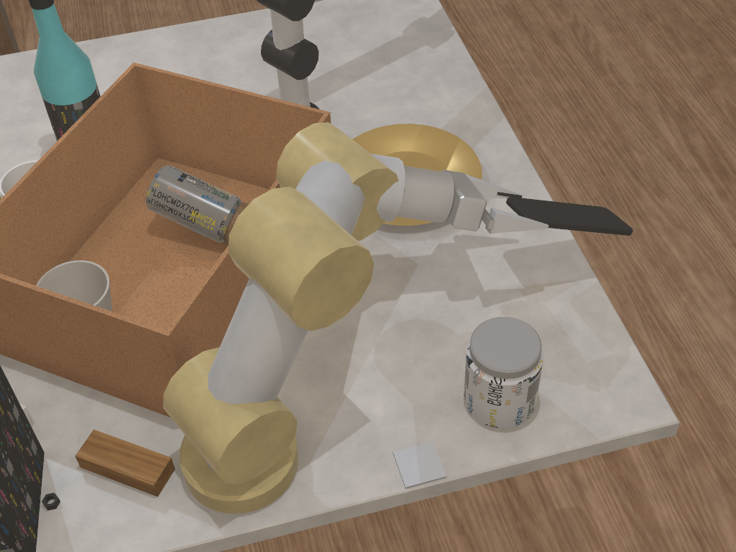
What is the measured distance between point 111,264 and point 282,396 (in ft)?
1.081

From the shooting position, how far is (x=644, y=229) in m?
2.688

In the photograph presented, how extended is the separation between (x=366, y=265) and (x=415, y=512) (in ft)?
4.205

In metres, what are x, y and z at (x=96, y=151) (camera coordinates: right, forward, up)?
(-0.366, 1.352, 0.168)

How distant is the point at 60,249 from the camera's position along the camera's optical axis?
1.338 meters

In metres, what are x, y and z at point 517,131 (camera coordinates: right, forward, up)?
(0.443, 2.979, 0.430)

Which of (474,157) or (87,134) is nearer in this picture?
(87,134)

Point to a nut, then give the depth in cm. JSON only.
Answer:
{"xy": [49, 498], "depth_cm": 111.8}

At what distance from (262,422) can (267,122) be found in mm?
486

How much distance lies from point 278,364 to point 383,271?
359 millimetres

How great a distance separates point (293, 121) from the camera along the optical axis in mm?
1329

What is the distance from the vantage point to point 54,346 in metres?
1.185

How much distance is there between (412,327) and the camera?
127.0cm

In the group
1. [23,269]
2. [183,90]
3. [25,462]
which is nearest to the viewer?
[25,462]

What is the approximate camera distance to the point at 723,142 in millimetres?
2913

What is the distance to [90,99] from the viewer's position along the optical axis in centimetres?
137.4

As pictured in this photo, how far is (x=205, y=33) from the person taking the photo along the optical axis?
172.2 centimetres

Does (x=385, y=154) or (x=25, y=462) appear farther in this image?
(x=385, y=154)

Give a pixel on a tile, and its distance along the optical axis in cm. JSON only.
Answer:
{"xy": [419, 464], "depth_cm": 113.2}
